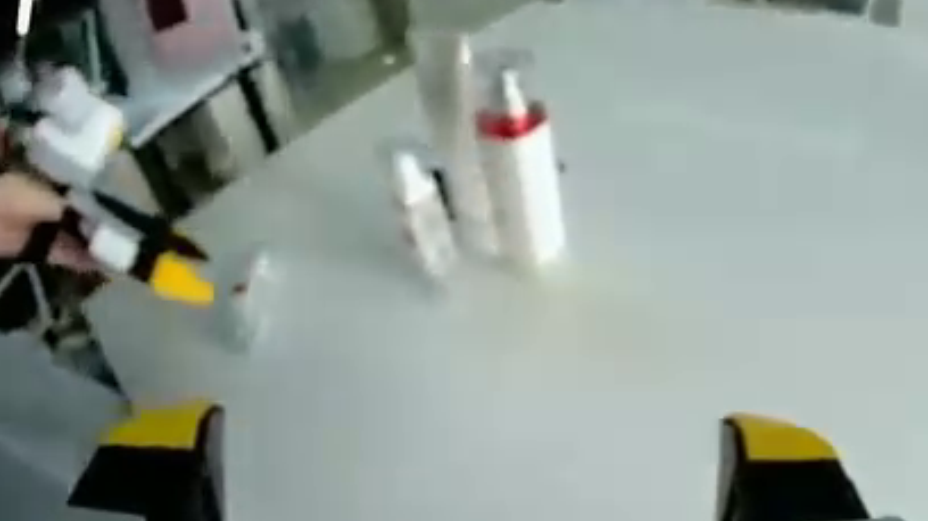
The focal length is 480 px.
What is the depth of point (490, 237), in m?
0.39
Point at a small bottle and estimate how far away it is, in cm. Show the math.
Pixel: (515, 133)
Edges: (484, 174), (556, 162)
Size in the image = √((556 − 484)² + (174 − 162)²) = 73 px
Physical size ≈ 5.0 cm
Depth = focal length × physical size / size in the image = 480 × 5.0 / 73 = 32.9 cm
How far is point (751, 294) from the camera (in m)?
0.29
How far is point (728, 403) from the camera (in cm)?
23.1
